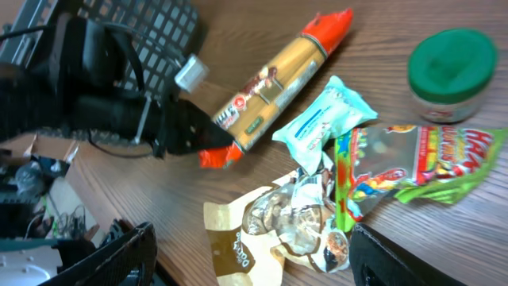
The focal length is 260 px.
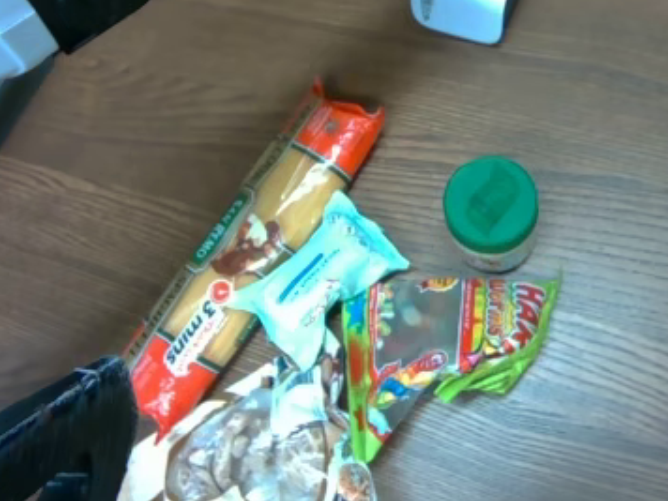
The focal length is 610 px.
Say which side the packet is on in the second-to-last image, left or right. Right
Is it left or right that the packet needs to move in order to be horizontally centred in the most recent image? Left
